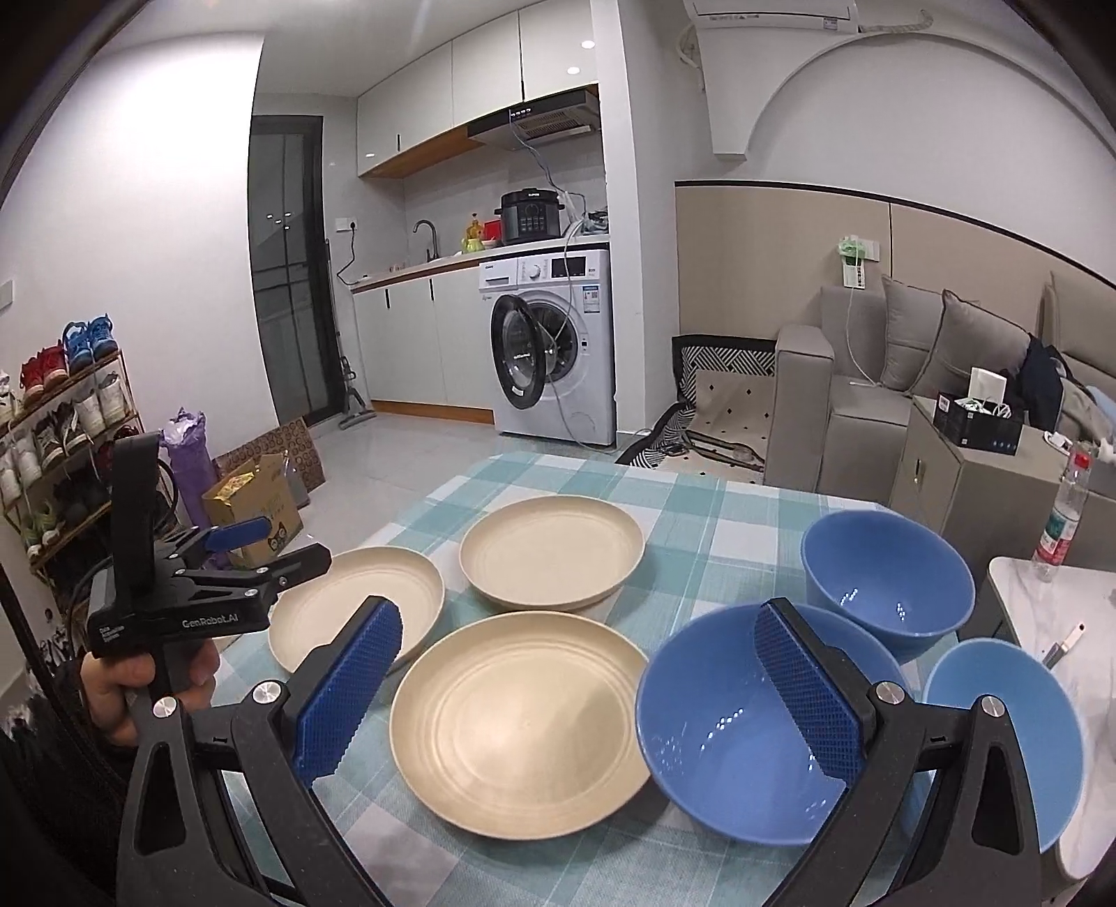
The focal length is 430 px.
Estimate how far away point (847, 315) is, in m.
1.45
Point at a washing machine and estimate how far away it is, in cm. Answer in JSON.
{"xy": [548, 303], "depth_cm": 163.2}
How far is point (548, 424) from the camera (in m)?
1.90
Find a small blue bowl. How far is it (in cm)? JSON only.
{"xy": [877, 568], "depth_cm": 33.1}
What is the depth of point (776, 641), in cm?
9.2
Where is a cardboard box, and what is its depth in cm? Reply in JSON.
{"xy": [257, 489], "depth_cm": 112.5}
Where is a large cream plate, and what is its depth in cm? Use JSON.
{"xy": [556, 552], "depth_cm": 46.6}
